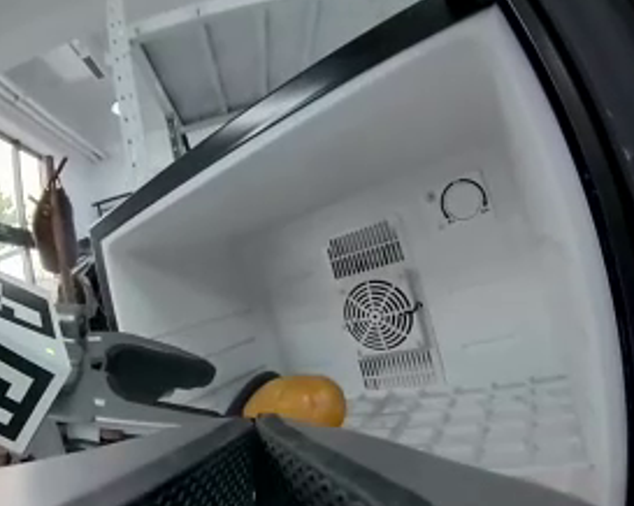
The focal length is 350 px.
Which one's further back, point <142, 233> or point <310, 219>? Format: JSON -> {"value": "point <310, 219>"}
Hey, which is nearer the camera, point <544, 133> or point <3, 152>? Format: JSON -> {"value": "point <544, 133>"}
Work out how far point <303, 351> is from the camera's viewpoint. Use cm. Format: JSON -> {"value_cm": 45.7}
Which one is deeper in the image, point <430, 73> or point <207, 268>? Format: JSON -> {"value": "point <207, 268>"}
